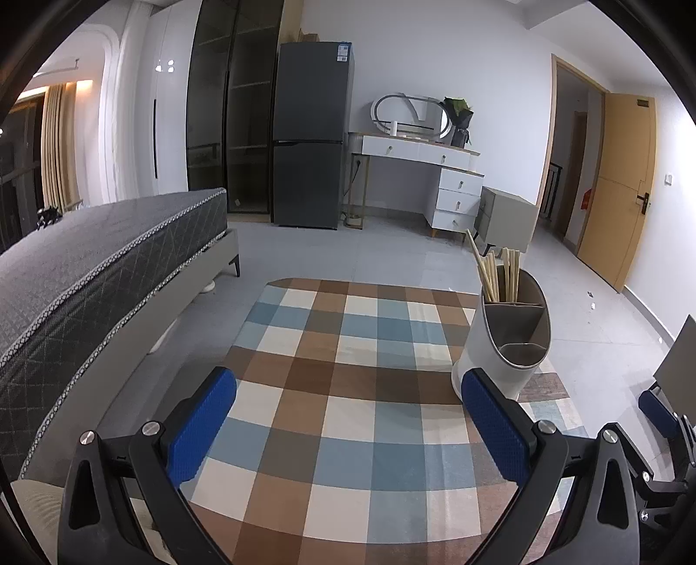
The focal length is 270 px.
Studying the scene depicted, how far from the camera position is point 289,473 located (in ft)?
0.80

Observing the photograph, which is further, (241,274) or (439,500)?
(241,274)

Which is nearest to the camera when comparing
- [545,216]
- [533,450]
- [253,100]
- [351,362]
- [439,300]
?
[533,450]

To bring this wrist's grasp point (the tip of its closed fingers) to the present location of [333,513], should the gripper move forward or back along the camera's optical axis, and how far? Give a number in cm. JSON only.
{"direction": "forward", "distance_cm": 7.6}

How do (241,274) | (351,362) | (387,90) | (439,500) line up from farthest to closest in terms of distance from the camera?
1. (387,90)
2. (241,274)
3. (351,362)
4. (439,500)

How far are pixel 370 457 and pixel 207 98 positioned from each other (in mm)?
2360

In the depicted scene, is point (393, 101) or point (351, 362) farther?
point (393, 101)

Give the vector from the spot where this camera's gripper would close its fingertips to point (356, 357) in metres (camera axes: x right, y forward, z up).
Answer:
(0.015, 0.275, -0.059)

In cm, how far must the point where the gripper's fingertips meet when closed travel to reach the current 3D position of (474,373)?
6.2

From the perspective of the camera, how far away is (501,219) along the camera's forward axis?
5.181 feet

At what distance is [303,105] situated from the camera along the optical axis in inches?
55.41

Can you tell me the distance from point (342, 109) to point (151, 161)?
5.773 feet

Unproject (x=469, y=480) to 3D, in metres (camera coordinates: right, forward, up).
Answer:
(0.142, 0.236, -0.214)

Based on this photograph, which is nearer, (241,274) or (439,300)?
(439,300)

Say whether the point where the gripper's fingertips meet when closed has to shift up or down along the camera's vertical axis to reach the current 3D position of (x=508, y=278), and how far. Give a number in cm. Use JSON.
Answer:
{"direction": "up", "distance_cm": 5.9}

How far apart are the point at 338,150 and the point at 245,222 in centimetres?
91.6

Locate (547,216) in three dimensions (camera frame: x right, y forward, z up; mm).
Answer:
(3272, 3336, 1308)

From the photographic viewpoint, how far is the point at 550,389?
1.138 feet

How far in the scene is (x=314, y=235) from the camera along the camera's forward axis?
1803mm

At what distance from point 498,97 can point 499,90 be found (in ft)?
0.24

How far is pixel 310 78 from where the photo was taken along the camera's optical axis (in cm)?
129.6

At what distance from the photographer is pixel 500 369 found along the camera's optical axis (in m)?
0.27

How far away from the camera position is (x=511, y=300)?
31.7 centimetres

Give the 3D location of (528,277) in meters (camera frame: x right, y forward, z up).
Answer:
(0.247, 0.305, 0.026)

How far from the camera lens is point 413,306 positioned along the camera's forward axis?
21.10 inches

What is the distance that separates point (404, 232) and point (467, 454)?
190.3 centimetres

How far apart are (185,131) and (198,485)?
238.4 cm
